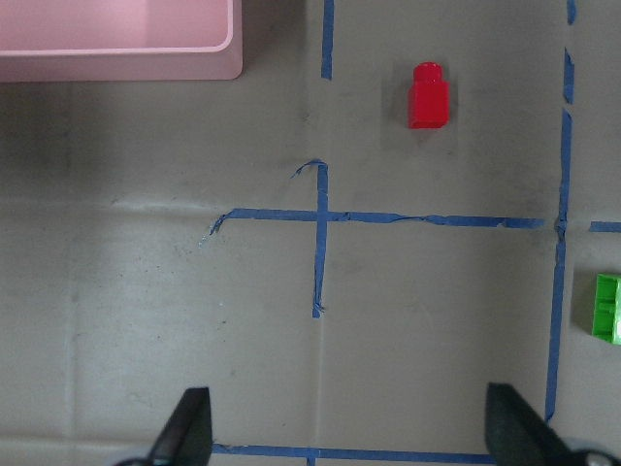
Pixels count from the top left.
Suppose wrapping paper unrolled sideways across the frame reached the red block at (428, 96) first and the green block at (606, 315) second. Which edge, right or left, did it start at?
Answer:
Left.
From the camera's view, which side of the green block at (606, 315) should I push, left or right, to slide it away from the red block at (428, 96)?
Answer:
Left.
If pixel rows were numbered from the bottom of the photo upward, which of the green block at (606, 315) or the red block at (428, 96) would sit on a higher-numbered row?
Answer:
The red block.
